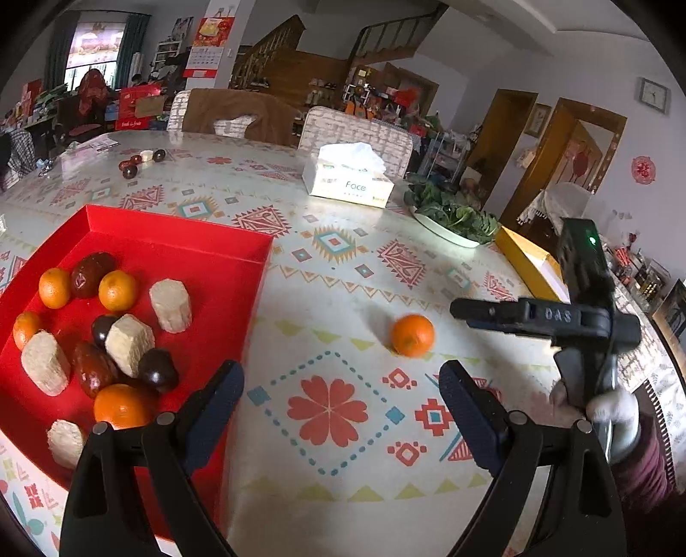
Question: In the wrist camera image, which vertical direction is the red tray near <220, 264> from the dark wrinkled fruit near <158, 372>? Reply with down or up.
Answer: Up

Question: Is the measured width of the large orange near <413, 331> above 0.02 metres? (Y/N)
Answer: Y

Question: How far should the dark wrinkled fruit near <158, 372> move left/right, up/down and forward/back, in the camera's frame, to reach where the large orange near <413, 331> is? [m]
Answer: 0.161 metres to the right; 0.014 metres up; 0.080 metres forward

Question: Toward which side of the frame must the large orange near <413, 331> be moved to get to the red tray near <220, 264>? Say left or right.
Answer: Left

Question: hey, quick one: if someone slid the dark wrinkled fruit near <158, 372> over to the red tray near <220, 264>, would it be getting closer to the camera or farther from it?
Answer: Farther

